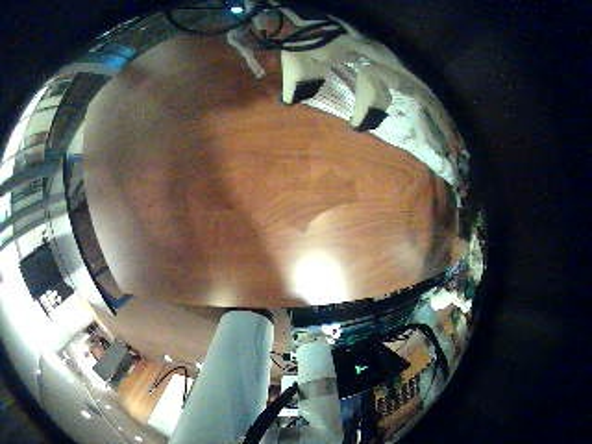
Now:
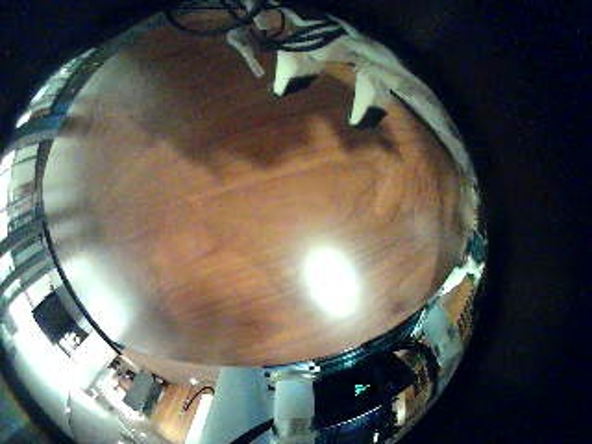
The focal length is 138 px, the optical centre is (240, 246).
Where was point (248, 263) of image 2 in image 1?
[362, 197]
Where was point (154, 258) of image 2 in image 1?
[303, 174]
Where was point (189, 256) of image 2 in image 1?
[333, 181]
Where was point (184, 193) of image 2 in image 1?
[343, 146]
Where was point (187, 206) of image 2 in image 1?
[343, 153]
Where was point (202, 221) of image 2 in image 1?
[348, 164]
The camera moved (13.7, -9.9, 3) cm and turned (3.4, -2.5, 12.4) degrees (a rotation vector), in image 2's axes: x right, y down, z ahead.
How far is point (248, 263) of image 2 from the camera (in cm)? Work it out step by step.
In image 1: (362, 197)
Lens distortion: too large to triangulate
Depth ≈ 9.9 cm
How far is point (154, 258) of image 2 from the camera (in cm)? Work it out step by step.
In image 1: (303, 174)
Lens distortion: too large to triangulate
Depth ≈ 11.2 cm
